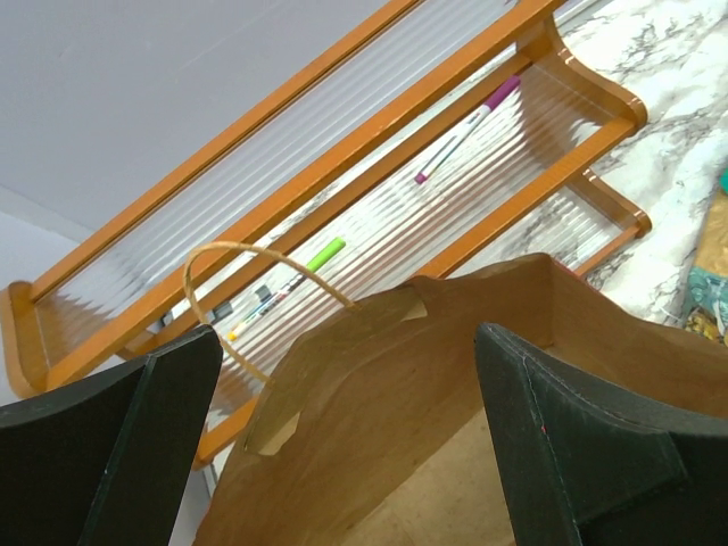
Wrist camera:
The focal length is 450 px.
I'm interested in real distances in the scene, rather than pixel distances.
Query: distance between pixel x=545, y=319 and pixel x=684, y=192?
Result: 0.283 metres
Query: Determine the distance from pixel x=568, y=226 to pixel x=393, y=34.
Result: 0.317 metres
Query: What is the depth value of pixel x=545, y=319?
Result: 0.357 metres
Query: Is pixel x=684, y=192 nearer than 0.2 metres to the camera or not?
Result: no
Query: How far into the scene is pixel x=568, y=226, counting from the camera?
Result: 0.521 metres
Query: Check: pixel x=393, y=34 nearer than 0.2 metres to camera?
Result: no
